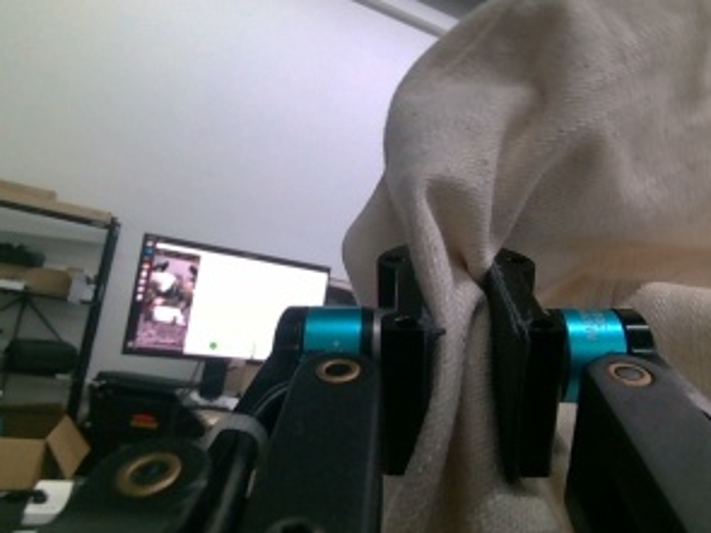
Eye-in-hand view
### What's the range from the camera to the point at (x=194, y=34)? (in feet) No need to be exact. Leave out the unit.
10

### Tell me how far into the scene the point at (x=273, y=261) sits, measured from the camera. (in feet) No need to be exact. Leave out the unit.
6

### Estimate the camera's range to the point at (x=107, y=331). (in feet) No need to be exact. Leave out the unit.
9

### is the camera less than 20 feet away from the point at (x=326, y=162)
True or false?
True

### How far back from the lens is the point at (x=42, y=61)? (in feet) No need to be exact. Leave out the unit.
9

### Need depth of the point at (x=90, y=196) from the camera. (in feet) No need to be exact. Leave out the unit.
9

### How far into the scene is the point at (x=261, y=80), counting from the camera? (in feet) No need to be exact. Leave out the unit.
10

